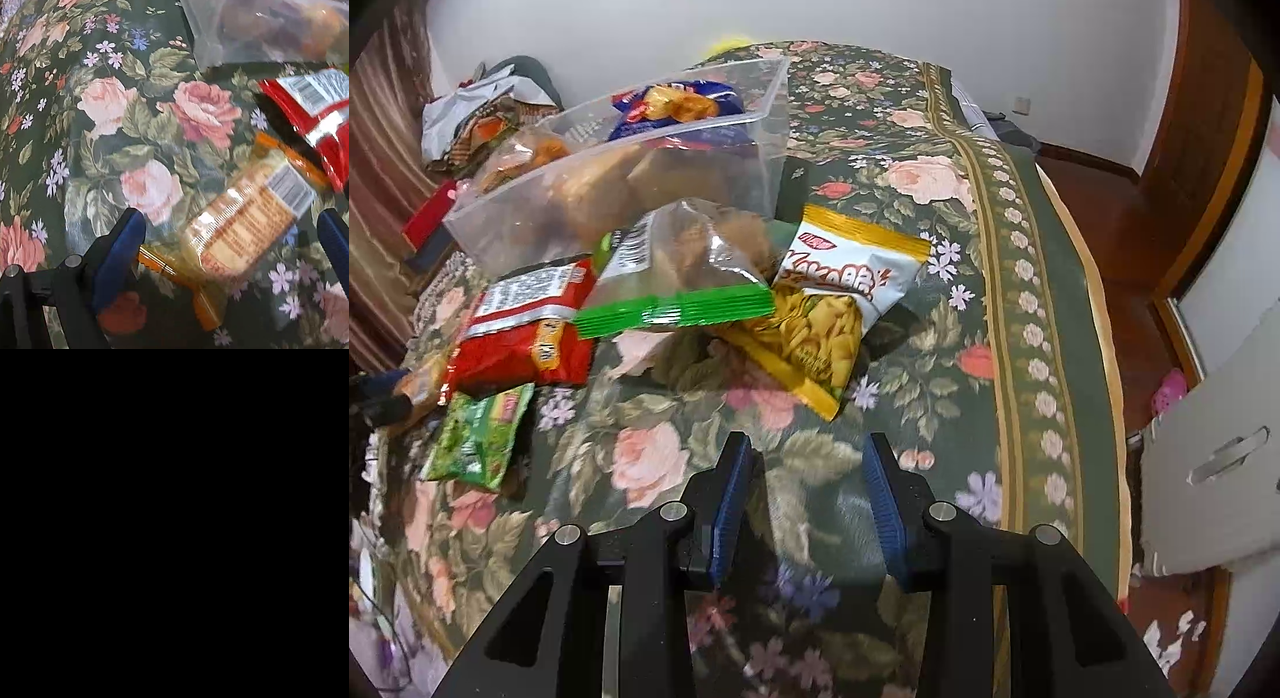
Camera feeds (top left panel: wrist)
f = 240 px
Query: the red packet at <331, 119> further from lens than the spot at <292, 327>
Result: yep
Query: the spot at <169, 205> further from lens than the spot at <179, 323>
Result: yep
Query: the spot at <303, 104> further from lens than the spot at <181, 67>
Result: nope
